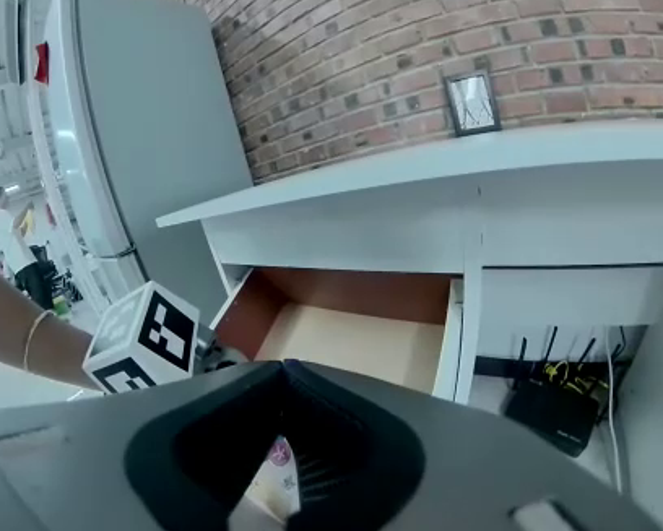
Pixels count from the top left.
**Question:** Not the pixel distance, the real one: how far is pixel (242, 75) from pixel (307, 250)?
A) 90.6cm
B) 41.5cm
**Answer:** A)

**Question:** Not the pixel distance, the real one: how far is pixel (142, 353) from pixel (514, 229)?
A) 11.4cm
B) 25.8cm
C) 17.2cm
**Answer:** B)

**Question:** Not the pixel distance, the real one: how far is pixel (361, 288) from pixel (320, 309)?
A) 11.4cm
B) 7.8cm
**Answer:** A)

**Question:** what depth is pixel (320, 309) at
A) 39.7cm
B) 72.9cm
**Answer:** A)

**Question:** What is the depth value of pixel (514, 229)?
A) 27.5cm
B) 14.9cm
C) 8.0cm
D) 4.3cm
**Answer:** B)

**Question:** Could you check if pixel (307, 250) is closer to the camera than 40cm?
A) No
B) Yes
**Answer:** B)

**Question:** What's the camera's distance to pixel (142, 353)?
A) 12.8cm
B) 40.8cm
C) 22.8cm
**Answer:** A)

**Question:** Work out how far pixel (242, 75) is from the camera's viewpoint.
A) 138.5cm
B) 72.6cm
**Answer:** B)

